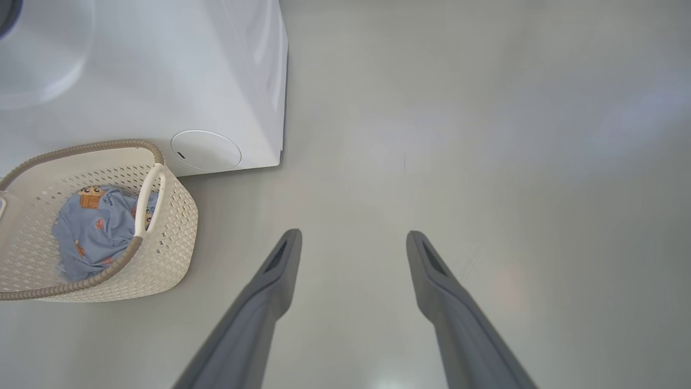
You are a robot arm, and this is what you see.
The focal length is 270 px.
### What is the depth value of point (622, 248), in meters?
It's about 0.389 m away.

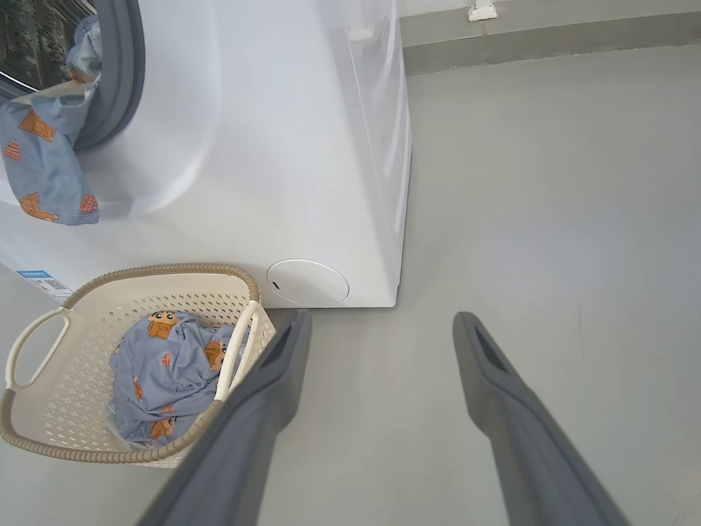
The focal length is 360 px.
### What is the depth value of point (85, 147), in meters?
It's about 0.367 m away.

